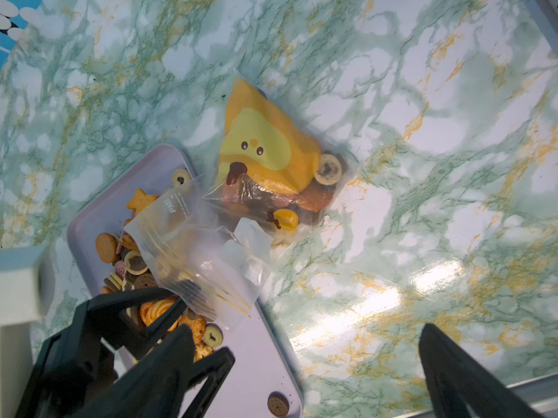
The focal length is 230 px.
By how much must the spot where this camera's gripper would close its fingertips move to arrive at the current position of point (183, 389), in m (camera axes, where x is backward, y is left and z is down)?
(-0.003, 0.047, 0.018)

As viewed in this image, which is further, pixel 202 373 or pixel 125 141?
pixel 125 141

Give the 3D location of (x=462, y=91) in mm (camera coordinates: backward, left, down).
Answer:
(-198, -169, -101)

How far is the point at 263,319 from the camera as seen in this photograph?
11.53 inches

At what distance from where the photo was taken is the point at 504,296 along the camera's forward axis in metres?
0.205

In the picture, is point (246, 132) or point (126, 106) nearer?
point (246, 132)

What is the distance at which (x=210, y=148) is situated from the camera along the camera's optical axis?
29.9 centimetres

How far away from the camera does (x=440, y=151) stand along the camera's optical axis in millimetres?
210

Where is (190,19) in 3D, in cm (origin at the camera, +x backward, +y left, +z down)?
(-28.9, 10.6, -21.5)

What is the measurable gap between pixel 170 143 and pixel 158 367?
11.13 inches

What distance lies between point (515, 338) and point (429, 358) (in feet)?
0.728

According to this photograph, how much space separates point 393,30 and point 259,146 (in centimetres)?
16.5

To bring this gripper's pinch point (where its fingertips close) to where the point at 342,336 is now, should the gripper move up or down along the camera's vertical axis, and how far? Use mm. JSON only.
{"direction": "down", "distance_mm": 88}

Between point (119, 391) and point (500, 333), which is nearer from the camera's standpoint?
point (119, 391)

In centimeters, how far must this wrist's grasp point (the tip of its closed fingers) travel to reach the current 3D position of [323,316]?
19.3

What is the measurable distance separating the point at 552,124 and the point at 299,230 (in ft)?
0.796

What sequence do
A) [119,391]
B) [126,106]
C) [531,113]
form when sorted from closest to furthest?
1. [119,391]
2. [531,113]
3. [126,106]

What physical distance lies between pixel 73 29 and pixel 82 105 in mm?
98

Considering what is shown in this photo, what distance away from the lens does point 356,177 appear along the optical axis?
9.47 inches

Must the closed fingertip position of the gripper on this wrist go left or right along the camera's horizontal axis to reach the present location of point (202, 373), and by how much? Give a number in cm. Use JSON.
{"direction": "left", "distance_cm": 5.8}

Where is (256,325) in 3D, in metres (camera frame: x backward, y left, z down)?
(-0.301, 0.027, 0.137)

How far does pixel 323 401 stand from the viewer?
283 mm

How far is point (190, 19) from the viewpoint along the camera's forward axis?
289mm

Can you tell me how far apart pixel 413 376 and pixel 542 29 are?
1.075 ft

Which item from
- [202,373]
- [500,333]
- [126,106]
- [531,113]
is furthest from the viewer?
[126,106]

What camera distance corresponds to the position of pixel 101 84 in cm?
34.9

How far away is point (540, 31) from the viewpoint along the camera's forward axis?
6.85 inches
